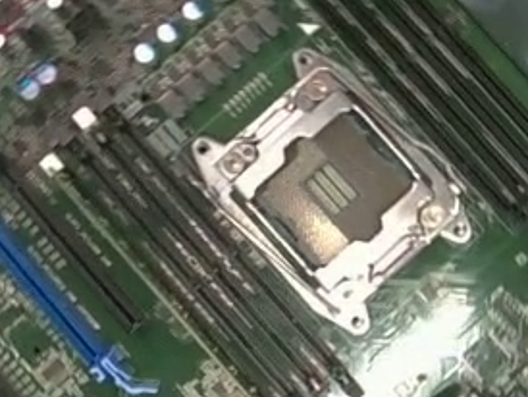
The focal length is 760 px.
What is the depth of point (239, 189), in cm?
30.7
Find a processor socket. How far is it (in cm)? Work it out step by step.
Location: (324, 182)
Edge pixels: (266, 111), (403, 265)
Apparent size = √((403 − 266)² + (265 − 111)²) = 206 px
Real size ≈ 8.3 cm
Distance = focal length × real size ÷ apparent size = 760 × 8.3 ÷ 206 = 30.6 cm
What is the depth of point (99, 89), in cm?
31.8
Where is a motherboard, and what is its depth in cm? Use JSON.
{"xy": [220, 162], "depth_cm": 31.1}
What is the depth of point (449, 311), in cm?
30.8
